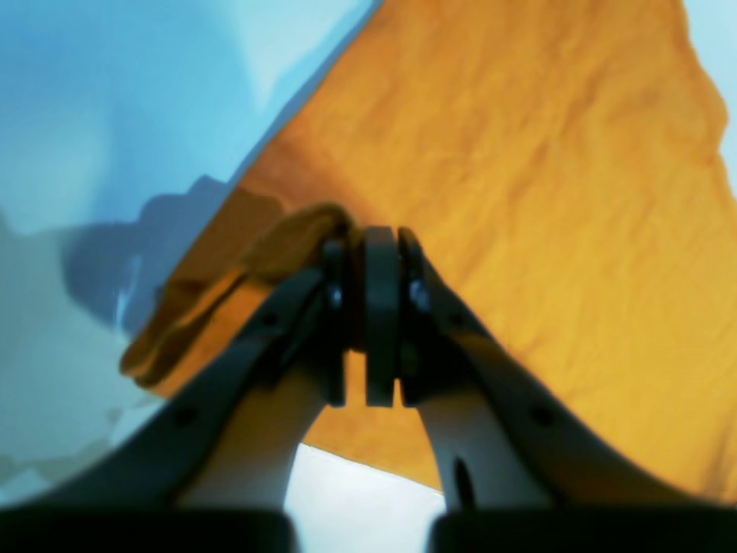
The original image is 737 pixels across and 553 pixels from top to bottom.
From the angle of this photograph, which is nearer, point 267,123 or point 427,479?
point 267,123

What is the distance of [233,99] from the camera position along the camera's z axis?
145 millimetres

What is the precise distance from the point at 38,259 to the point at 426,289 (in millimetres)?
122

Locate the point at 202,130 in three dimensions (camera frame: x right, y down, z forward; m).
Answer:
(-0.057, -0.050, 0.142)

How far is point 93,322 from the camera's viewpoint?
0.463 feet

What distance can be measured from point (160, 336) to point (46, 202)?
0.056 m

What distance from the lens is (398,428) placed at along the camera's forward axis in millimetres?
214

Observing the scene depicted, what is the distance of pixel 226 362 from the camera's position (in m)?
0.073

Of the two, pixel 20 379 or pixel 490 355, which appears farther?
pixel 20 379

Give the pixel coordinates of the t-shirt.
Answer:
(522, 153)

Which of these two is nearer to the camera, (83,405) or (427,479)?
(83,405)

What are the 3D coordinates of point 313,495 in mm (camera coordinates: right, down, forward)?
(-27, 107, 202)

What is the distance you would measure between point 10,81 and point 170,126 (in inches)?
1.67

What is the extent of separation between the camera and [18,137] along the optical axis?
0.122 meters

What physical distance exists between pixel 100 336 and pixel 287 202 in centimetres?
8.1

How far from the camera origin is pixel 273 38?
14.7cm

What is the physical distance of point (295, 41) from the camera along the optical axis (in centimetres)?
15.1

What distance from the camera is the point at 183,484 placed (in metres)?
0.052
